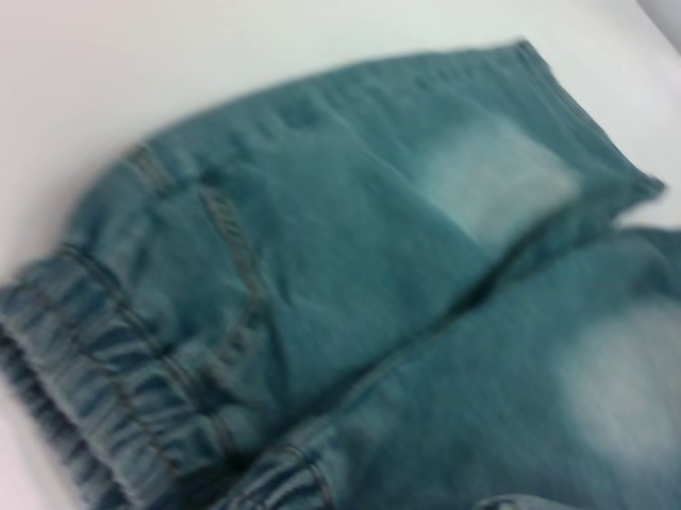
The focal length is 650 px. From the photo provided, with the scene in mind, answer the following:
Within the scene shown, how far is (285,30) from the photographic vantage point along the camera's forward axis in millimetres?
419

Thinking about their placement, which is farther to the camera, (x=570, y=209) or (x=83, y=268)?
(x=570, y=209)

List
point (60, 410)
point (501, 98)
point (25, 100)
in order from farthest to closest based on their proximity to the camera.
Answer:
1. point (501, 98)
2. point (25, 100)
3. point (60, 410)

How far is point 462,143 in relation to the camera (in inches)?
17.12

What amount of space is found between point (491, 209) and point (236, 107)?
177mm

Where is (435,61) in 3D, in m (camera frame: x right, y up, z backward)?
(0.074, 0.143, -0.473)

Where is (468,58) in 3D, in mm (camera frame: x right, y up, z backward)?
(104, 153, -502)

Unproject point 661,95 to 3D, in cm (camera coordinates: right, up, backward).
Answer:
(34.2, 17.1, -68.4)

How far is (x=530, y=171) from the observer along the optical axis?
46.3 centimetres

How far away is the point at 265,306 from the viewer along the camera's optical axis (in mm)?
280

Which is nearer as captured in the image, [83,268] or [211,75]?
[83,268]

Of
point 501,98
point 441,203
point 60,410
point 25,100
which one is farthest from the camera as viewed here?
point 501,98

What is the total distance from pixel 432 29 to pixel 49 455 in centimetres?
42.0

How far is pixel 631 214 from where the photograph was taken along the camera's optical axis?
1.718 ft

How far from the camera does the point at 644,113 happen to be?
0.640m

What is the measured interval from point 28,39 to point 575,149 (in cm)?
39.3

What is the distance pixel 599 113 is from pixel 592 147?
7.5cm

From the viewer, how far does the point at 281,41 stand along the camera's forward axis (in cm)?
41.0

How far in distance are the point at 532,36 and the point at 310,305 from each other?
42.7 centimetres

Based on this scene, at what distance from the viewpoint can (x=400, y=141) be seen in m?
0.400

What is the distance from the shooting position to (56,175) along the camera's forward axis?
11.18 inches

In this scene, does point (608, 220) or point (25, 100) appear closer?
point (25, 100)

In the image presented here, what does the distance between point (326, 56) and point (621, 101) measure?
345 millimetres
